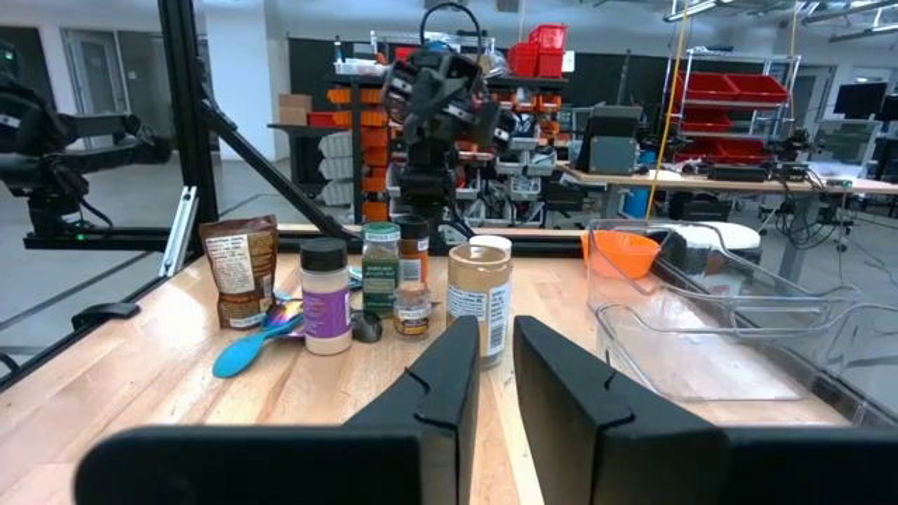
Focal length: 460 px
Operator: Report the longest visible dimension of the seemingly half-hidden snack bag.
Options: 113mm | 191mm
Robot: 113mm
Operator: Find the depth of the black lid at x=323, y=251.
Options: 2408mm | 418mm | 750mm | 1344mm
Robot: 418mm
